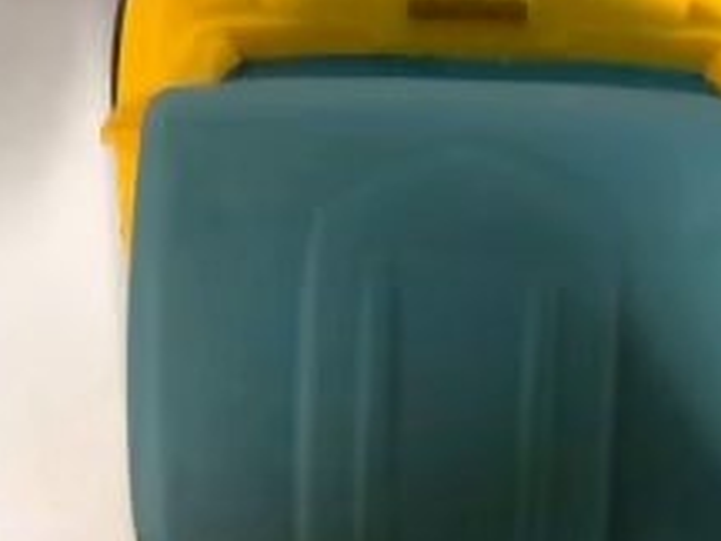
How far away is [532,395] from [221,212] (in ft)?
0.073

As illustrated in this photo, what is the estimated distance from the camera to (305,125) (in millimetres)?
66

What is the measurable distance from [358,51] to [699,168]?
2.5 cm

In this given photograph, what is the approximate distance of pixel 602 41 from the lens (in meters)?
0.073

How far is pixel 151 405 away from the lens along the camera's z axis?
0.069m

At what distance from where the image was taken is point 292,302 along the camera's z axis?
67mm

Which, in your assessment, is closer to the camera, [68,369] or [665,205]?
[665,205]

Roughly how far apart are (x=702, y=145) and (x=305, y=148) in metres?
0.024

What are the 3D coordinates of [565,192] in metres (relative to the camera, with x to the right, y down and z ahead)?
(0.012, -0.005, 0.065)

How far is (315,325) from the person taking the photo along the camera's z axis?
0.067m

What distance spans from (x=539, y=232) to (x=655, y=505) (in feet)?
0.062

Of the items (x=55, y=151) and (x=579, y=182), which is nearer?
(x=579, y=182)

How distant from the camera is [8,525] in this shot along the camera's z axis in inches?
11.16

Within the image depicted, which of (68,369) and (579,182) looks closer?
(579,182)

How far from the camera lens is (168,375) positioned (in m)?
0.069

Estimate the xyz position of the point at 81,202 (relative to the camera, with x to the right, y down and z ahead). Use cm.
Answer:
(-6.7, -1.7, 26.6)

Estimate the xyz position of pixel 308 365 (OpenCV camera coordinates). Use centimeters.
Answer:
(-0.3, 0.6, 6.7)

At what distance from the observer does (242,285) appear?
6.7 cm

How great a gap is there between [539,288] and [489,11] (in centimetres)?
2.0

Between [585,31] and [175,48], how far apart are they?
1.13 inches

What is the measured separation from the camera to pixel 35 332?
273mm
